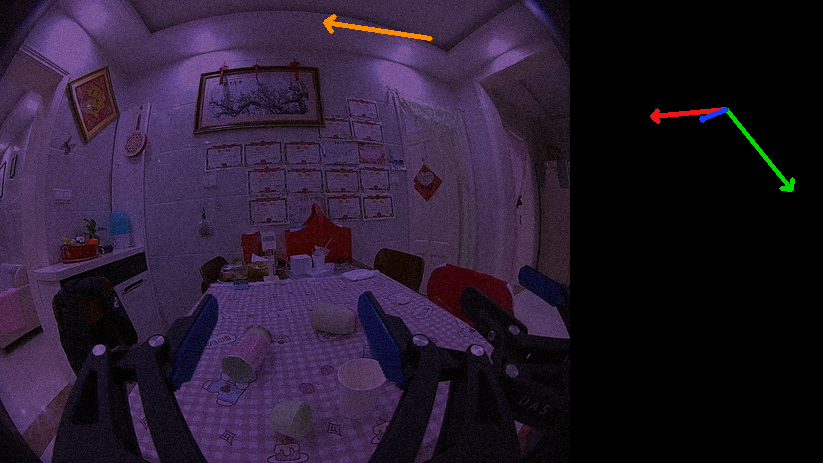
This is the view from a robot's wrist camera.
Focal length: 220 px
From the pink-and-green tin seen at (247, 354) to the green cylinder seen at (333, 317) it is 0.8 feet.
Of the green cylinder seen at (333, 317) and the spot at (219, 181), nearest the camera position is the green cylinder seen at (333, 317).
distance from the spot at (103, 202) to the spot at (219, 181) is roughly 3.2 feet
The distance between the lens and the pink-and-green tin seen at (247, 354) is 1.2 feet.
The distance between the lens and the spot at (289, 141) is 4.8 feet.
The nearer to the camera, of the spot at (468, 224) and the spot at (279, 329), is the spot at (279, 329).
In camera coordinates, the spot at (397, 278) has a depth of 3.3 feet.
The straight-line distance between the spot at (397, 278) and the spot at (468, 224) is 4.7 feet.
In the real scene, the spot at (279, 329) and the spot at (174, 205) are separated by 4.1 feet, point to point.
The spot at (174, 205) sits 4.7 feet from the camera.
